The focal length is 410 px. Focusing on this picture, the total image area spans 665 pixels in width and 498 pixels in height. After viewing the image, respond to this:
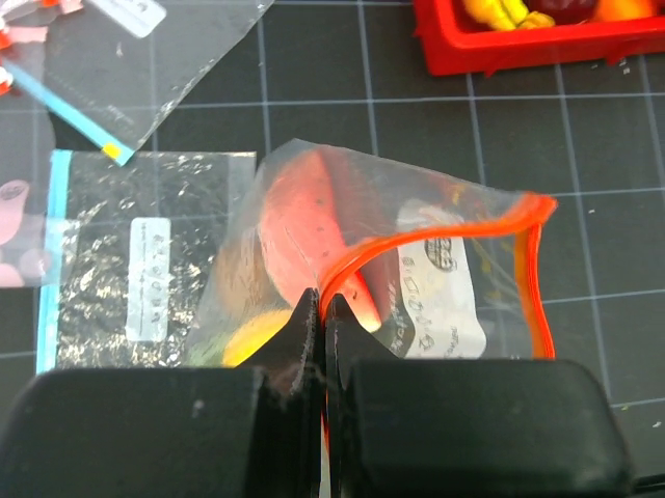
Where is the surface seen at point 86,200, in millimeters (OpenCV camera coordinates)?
(-219, -45, 359)

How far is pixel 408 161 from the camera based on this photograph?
1.326 feet

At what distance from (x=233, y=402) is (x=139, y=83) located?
1.390ft

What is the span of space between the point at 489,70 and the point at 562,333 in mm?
275

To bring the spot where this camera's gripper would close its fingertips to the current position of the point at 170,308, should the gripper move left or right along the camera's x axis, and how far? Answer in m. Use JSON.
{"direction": "left", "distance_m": 0.140}

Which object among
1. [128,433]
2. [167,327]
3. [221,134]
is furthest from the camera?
[221,134]

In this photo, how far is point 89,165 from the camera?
1.191 feet

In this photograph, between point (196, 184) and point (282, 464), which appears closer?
point (282, 464)

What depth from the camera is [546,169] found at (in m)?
0.422

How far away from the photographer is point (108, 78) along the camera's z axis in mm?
376

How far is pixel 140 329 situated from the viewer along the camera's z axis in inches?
13.94

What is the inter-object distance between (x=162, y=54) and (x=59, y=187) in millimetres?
156

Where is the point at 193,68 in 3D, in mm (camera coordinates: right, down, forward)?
(-134, -175, 388)

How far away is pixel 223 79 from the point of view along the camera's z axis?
1.282 feet

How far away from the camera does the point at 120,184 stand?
1.198 ft

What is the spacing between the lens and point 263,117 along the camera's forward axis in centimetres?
39.1

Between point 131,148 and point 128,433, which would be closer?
point 128,433

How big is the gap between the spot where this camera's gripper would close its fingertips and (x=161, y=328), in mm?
259

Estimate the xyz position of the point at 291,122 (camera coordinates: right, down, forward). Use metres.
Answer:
(-0.041, -0.124, 0.394)

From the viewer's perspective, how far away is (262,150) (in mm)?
387

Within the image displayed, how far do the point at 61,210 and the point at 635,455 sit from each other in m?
0.587

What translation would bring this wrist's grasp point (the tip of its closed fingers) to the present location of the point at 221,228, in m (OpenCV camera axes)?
(-0.099, -0.039, 0.224)

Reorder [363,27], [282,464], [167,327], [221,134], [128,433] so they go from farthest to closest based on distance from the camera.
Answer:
[363,27] > [221,134] > [167,327] > [282,464] > [128,433]

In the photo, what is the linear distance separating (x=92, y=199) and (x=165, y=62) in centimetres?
14.7

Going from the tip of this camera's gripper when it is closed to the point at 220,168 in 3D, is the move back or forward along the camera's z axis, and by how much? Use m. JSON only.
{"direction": "forward", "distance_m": 0.231}

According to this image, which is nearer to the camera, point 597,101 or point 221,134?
point 221,134

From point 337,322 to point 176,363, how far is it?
0.291 meters
